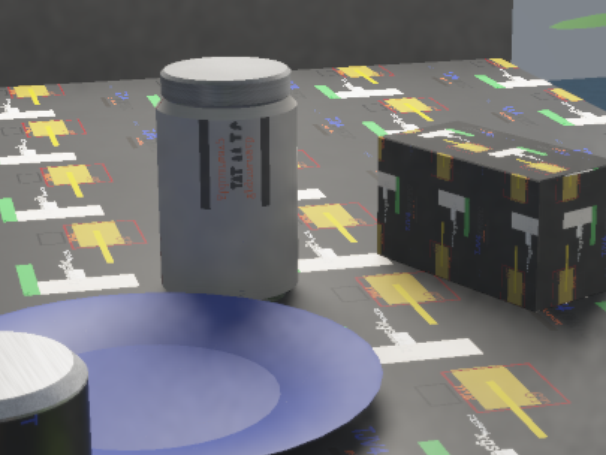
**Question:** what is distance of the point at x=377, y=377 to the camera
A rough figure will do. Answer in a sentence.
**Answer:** The depth is 75 cm.

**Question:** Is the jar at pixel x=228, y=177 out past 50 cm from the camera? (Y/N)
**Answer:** Y

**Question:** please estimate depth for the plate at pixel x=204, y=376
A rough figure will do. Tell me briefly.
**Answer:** Looks like 79 cm.

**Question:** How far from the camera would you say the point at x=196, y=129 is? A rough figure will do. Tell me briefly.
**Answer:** Maybe 86 cm.

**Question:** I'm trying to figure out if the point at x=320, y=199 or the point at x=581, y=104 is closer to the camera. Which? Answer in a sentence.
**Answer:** Pretty sure it's the point at x=320, y=199.

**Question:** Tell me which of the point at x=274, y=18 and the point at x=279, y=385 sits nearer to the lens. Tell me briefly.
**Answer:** Closer: the point at x=279, y=385

